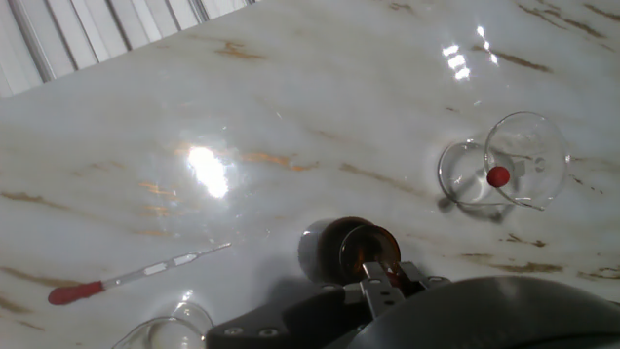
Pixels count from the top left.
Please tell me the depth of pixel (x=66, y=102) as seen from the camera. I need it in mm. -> 371 millimeters
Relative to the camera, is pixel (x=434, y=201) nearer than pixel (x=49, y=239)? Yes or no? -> no
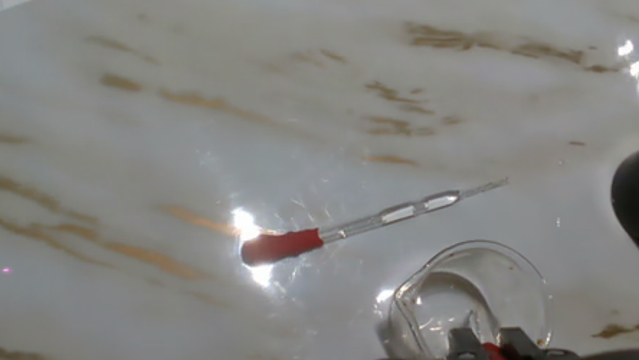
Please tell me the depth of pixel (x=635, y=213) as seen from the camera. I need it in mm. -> 324 millimeters
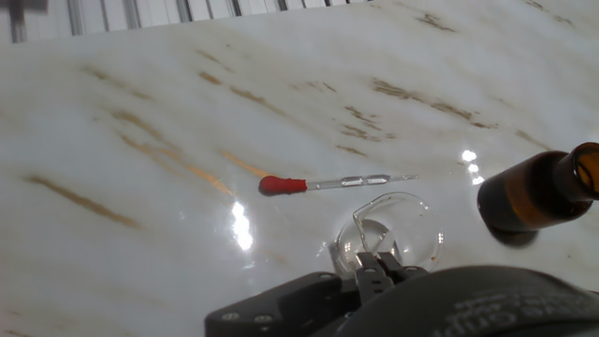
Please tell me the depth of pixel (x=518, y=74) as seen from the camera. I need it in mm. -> 439 millimeters
